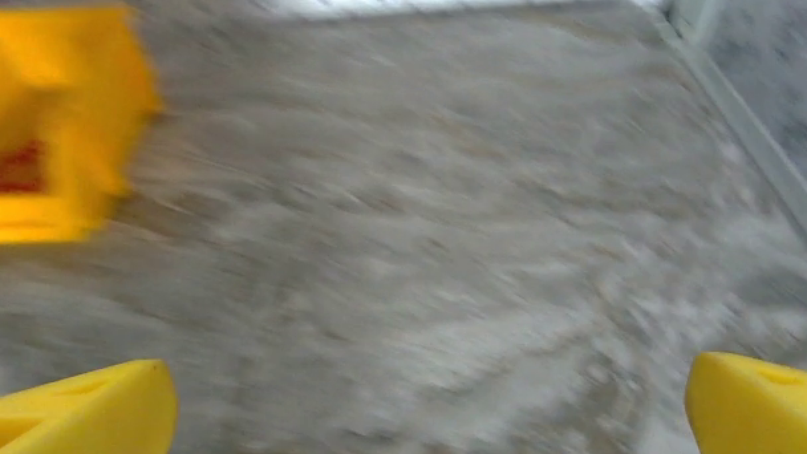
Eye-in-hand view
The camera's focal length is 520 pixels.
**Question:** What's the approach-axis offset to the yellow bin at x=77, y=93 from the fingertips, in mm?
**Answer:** 242 mm

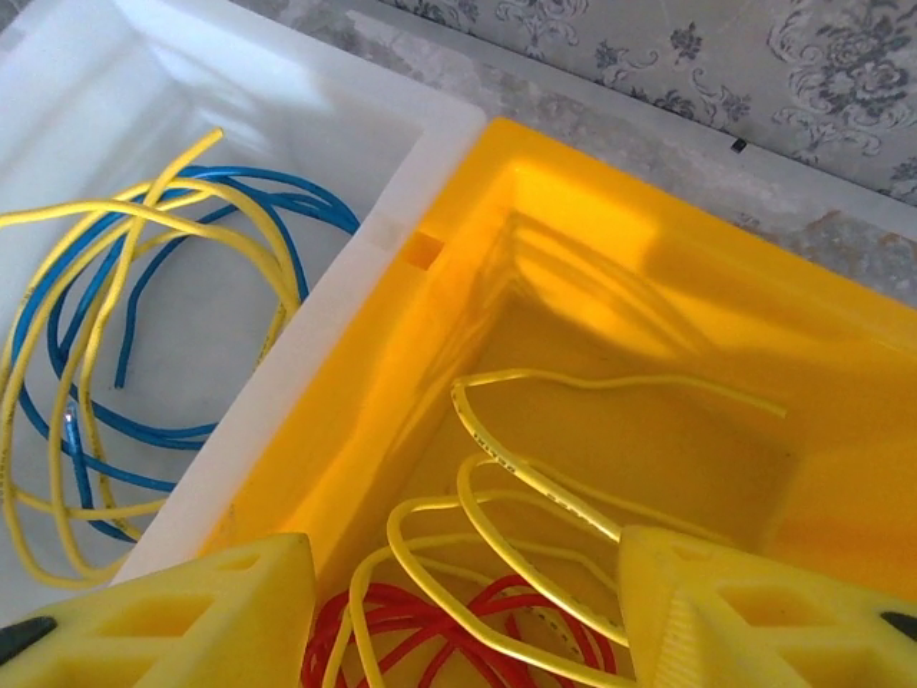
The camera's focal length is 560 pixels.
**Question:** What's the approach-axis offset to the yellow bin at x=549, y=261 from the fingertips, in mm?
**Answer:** 65 mm

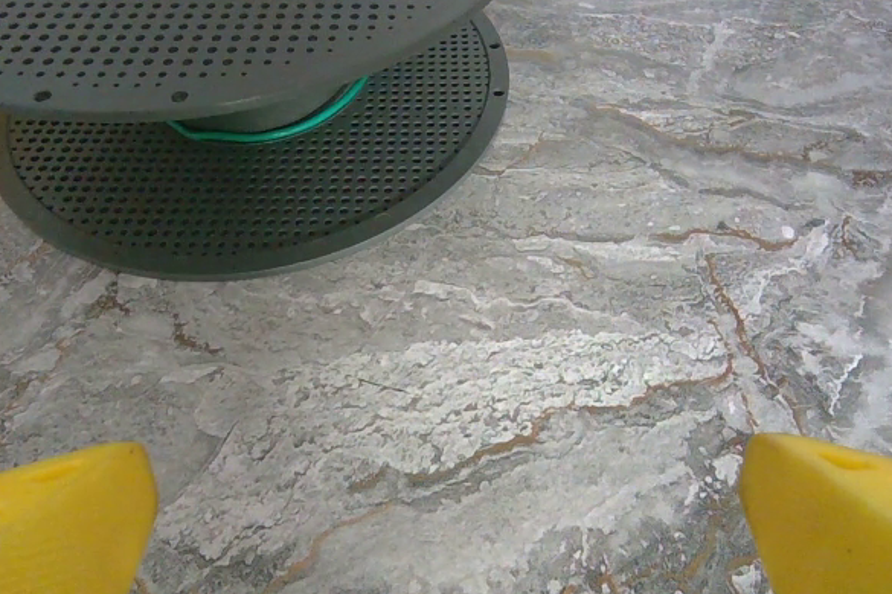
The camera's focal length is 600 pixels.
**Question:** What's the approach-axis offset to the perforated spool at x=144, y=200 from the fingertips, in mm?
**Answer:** 112 mm

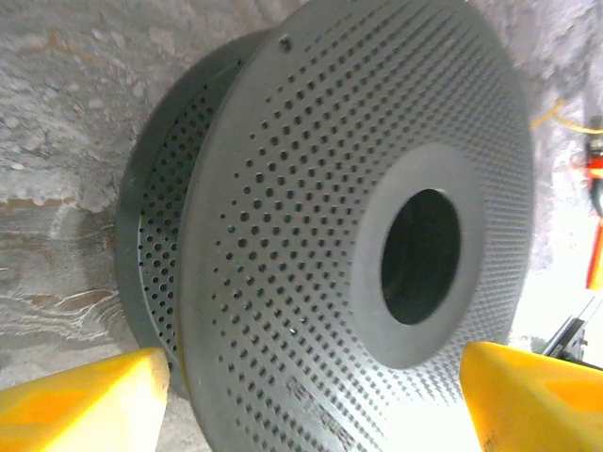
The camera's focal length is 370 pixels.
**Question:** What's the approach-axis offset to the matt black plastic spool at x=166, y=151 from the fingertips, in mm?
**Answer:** 68 mm

